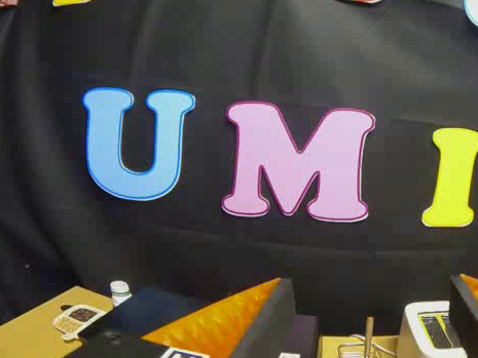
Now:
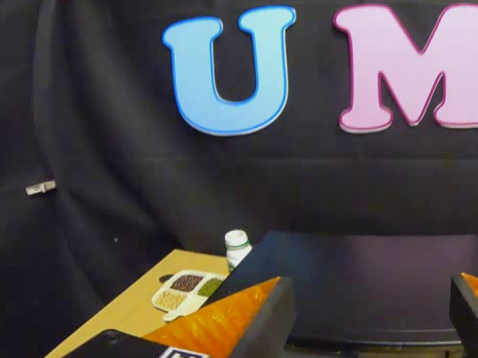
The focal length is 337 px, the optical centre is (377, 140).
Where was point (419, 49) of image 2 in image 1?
[299, 149]
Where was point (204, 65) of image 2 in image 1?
[113, 133]
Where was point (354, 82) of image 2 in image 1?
[237, 171]
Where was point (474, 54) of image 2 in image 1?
[349, 157]
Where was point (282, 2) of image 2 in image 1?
[185, 87]
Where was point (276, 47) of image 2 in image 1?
[174, 129]
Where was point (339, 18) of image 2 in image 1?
[231, 112]
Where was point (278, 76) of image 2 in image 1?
[173, 156]
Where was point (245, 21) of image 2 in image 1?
[152, 99]
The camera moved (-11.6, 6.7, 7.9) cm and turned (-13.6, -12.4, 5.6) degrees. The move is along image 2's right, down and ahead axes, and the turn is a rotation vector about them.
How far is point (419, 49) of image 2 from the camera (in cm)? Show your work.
Match in image 1: (299, 149)
Lens distortion: too large to triangulate
Depth ≈ 72.3 cm
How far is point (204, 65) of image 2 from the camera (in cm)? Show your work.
Match in image 1: (113, 133)
Lens distortion: too large to triangulate
Depth ≈ 70.7 cm
